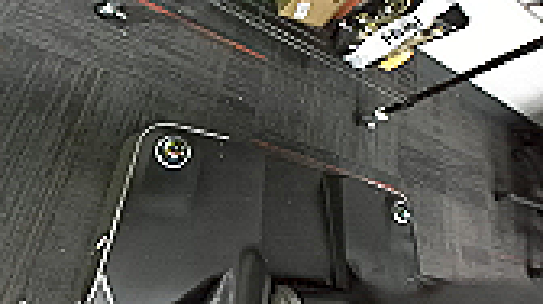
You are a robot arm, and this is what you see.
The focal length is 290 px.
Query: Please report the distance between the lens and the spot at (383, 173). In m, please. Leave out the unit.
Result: 1.116
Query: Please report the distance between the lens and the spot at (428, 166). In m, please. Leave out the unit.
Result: 1.260
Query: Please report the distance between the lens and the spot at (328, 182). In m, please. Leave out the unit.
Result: 0.665
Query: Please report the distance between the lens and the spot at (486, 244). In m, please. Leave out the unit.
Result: 1.330
